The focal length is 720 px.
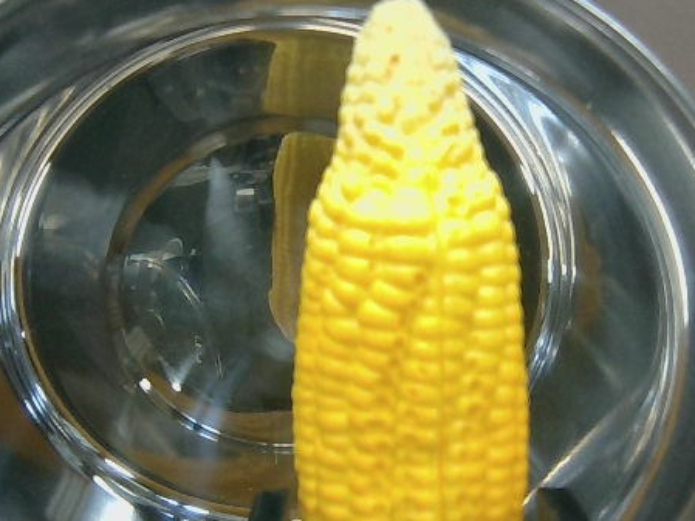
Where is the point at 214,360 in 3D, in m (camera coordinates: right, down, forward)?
(-0.052, 0.040, 0.283)

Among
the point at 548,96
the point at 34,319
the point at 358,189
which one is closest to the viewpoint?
the point at 358,189

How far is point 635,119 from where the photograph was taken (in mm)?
169

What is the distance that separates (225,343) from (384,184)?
0.533 feet

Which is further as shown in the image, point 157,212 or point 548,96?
point 157,212

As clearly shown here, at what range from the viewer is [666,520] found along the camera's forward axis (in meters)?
0.204

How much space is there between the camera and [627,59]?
0.157m

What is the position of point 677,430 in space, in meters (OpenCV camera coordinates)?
(0.094, 0.048, 0.201)

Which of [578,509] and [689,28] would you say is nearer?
[578,509]

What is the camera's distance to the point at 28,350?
25.0 centimetres

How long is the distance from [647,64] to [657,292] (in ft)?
0.233

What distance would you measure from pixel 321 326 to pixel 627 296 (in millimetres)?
116

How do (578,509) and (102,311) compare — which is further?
(102,311)

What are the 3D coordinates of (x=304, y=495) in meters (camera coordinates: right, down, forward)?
(-0.009, 0.049, 0.150)

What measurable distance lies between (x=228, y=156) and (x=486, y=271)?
0.145 metres

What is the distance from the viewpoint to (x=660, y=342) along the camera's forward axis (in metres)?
0.204

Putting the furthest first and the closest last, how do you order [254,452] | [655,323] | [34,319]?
[254,452] > [34,319] > [655,323]

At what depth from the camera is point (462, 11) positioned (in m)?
0.159

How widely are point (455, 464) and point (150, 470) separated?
0.544 ft

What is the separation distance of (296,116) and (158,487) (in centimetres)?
14.7

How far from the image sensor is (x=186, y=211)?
26.6cm

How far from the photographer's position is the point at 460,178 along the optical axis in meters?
0.137

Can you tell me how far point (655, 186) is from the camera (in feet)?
0.589
